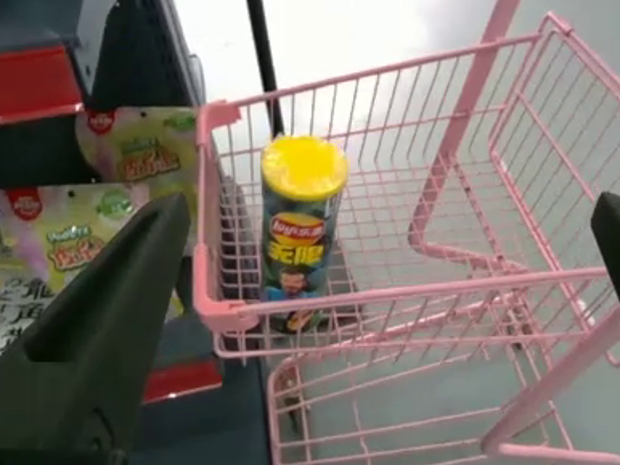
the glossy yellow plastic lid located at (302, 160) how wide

6.6 cm

